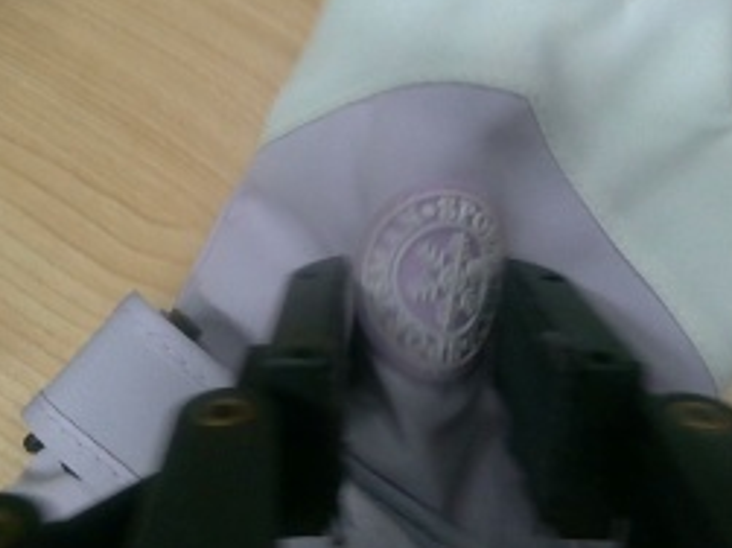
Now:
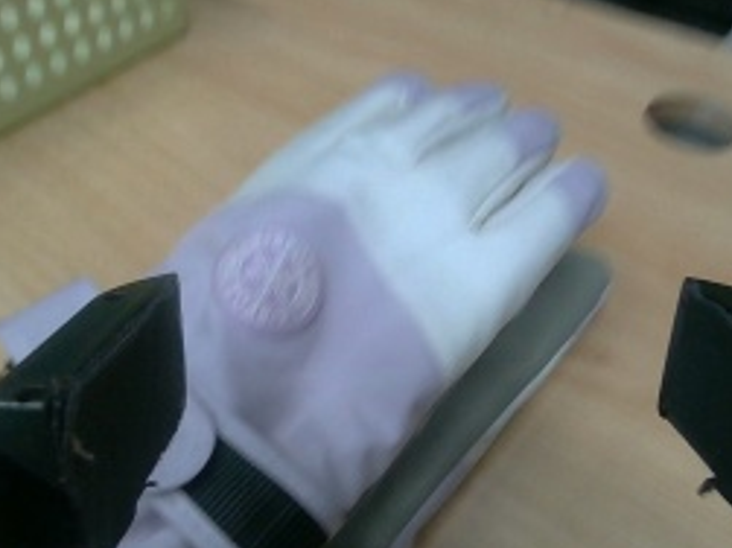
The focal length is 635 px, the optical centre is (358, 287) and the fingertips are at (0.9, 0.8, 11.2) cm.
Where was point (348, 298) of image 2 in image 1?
[543, 258]
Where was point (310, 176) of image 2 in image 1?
[458, 24]
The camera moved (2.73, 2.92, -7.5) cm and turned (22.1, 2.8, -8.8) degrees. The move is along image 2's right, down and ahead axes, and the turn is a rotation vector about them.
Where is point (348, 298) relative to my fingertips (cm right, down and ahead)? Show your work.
Same point in image 1: (543, 258)
Lens distortion: small
Without the rotation = (543, 258) rotated by (-22.1, -2.8, 8.8) degrees = (504, 538)
Parallax in y = 538 - 298 = 240 px
Pixels from centre = 538 - 287 = 251 px
Depth = (focal length * move down - pixels from centre * move ahead) / parallax = (635 * 2.92 - 251 * (-7.5)) / 240 = (1854.2 - (-1882.5)) / 240 = 3736.7 / 240 = 15.6 cm
Right of the camera = (x - centre x) * depth / focal length = (348 - 358) * 15.6 / 635 = -0.2 cm
Down from the camera = (y - centre y) * depth / focal length = (298 - 287) * 15.6 / 635 = 0.3 cm
From the fingertips = (right, down, depth) - fingertips = (-0.2, 0.3, 15.6) - (0.9, 0.8, 11.2) = (-1.1, -0.5, 4.4) cm
Would closing now pinch that exact spot? no
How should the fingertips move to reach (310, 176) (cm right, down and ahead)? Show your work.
Same point in image 1: (458, 24)
Lens distortion: small
Without the rotation = (458, 24) rotated by (-22.1, -2.8, 8.8) degrees = (438, 297)
Parallax in x = 438 - 310 = 128 px
Pixels from centre = 438 - 358 = 80 px
Depth = (focal length * move right - pixels from centre * move ahead) / parallax = (635 * 2.73 - 80 * (-7.5)) / 128 = (1733.55 - (-600)) / 128 = 2333.55 / 128 = 18.2 cm
Right of the camera = (x - centre x) * depth / focal length = (310 - 358) * 18.2 / 635 = -1.4 cm
Down from the camera = (y - centre y) * depth / focal length = (176 - 287) * 18.2 / 635 = -3.2 cm
From the fingertips = (right, down, depth) - fingertips = (-1.4, -3.2, 18.2) - (0.9, 0.8, 11.2) = (-2.3, -4.0, 7.0) cm
Would closing now pinch that exact spot? no
